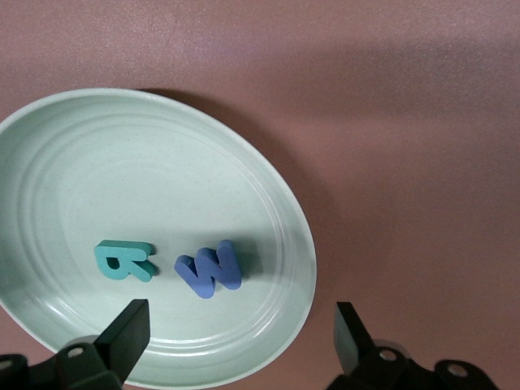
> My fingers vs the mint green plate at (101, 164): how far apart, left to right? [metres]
Something like 0.082 metres left.
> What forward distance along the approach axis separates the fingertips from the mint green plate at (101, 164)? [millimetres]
22 millimetres more.
